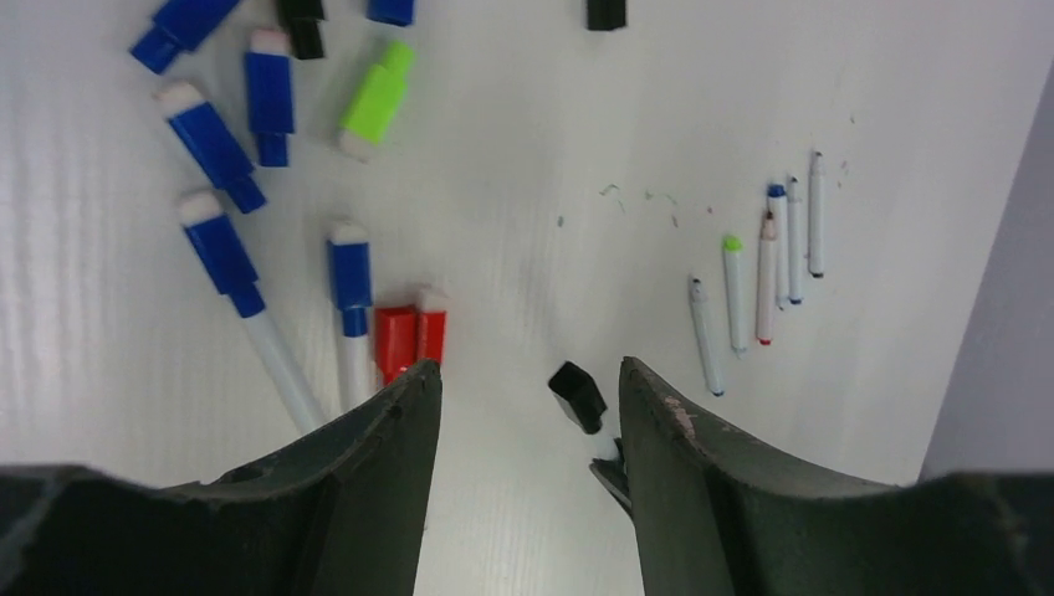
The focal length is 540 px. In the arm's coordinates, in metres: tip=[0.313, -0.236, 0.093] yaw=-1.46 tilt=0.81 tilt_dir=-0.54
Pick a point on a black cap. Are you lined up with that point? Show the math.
Black cap: pixel (572, 385)
Where the gripper would land if lowered straight down: (428, 304)
Error right in the picture ≈ 0.030 m
Error up in the picture ≈ -0.021 m
Picture right, in the arm's axes = (cos(yaw), sin(yaw)) = (cos(-1.46), sin(-1.46)) = (0.111, -0.994)
Picture up, in the arm's axes = (-sin(yaw), cos(yaw)) = (0.994, 0.111)
Move = error right * picture right + error up * picture up = 0.030 * (0.111, -0.994) + (-0.021) * (0.994, 0.111) = (-0.018, -0.032) m
Goal = tip + move = (0.313, -0.236) + (-0.018, -0.032) = (0.295, -0.268) m
Length of the move = sqrt((-0.018)^2 + (-0.032)^2) = 0.037 m
Lined up (within 0.02 m)? 0.037 >= 0.02, so no
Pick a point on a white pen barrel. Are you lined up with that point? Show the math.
White pen barrel: pixel (272, 348)
Where the gripper would land if lowered straight down: (428, 304)
Error right in the picture ≈ -0.056 m
Error up in the picture ≈ -0.009 m
Picture right, in the arm's axes = (cos(yaw), sin(yaw)) = (cos(-1.46), sin(-1.46)) = (0.111, -0.994)
Picture up, in the arm's axes = (-sin(yaw), cos(yaw)) = (0.994, 0.111)
Move = error right * picture right + error up * picture up = -0.056 * (0.111, -0.994) + (-0.009) * (0.994, 0.111) = (-0.015, 0.055) m
Goal = tip + move = (0.313, -0.236) + (-0.015, 0.055) = (0.298, -0.181) m
Length of the move = sqrt((-0.015)^2 + 0.055^2) = 0.057 m
Lined up (within 0.02 m)? 0.057 >= 0.02, so no
